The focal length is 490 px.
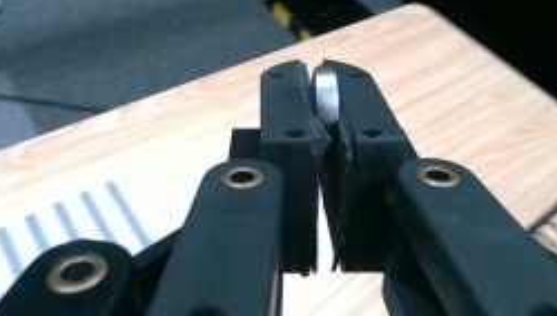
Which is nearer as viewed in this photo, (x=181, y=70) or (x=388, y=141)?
(x=388, y=141)

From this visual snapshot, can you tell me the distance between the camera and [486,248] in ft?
0.204

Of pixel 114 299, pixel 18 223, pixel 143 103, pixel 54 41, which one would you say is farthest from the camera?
pixel 54 41

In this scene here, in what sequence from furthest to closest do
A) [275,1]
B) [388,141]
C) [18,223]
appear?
[275,1]
[18,223]
[388,141]

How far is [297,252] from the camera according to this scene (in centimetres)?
9.0

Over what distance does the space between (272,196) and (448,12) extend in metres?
1.549

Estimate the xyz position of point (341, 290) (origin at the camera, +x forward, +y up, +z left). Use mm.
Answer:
(404, -108, -52)

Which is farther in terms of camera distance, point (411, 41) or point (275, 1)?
point (275, 1)

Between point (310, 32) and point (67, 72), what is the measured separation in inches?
30.80

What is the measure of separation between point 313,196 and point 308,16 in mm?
1675

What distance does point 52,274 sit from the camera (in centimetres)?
6.0

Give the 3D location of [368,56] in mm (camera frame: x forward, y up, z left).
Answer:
(604, 129, -114)

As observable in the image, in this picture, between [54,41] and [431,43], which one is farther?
[54,41]

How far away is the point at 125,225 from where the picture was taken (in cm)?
40.9

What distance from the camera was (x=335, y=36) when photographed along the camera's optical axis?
620mm

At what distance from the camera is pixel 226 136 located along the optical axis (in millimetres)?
486

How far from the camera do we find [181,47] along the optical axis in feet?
5.100

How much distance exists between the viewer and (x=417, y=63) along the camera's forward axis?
61.1 centimetres

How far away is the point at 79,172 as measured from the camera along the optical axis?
434 millimetres

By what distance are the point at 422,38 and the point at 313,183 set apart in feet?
2.019

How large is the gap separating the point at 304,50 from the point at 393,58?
116 mm

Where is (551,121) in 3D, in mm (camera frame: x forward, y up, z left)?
(580, 45, -332)

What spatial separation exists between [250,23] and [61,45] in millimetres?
628
